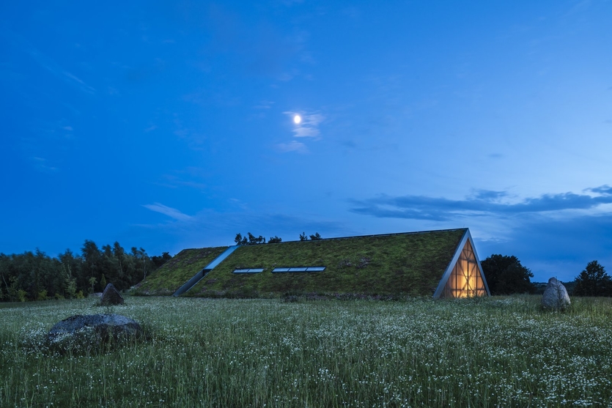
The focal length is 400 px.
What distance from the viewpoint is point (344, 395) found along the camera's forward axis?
7805 millimetres

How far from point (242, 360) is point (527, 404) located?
6502 millimetres

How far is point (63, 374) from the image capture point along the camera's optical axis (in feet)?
32.1

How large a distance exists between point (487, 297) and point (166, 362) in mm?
30226

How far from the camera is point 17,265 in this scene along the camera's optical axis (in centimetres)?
6194

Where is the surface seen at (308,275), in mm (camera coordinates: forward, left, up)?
(43406, -237, -7662)

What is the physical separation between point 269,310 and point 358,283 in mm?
16520

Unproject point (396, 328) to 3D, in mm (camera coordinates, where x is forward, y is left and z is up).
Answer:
(14570, -3288, -4508)

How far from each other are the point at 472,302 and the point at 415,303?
4.10 metres

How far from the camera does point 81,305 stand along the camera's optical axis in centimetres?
3391

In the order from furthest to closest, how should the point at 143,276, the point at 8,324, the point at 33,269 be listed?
the point at 143,276 → the point at 33,269 → the point at 8,324

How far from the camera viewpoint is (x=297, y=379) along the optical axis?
8.56m

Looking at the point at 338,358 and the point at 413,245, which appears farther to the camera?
the point at 413,245

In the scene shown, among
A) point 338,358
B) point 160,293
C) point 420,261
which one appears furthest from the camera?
point 160,293

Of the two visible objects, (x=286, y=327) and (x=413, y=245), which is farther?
(x=413, y=245)

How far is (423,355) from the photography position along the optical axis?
34.4 ft

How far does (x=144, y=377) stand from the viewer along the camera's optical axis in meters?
9.20

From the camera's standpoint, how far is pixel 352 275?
40.6m

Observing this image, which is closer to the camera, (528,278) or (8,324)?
(8,324)

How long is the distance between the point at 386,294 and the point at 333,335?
73.6 feet

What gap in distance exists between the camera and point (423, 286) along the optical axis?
35.0 meters

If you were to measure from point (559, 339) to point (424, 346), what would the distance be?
4.94 m

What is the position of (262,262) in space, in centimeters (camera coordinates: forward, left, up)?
(5003, 546, -728)
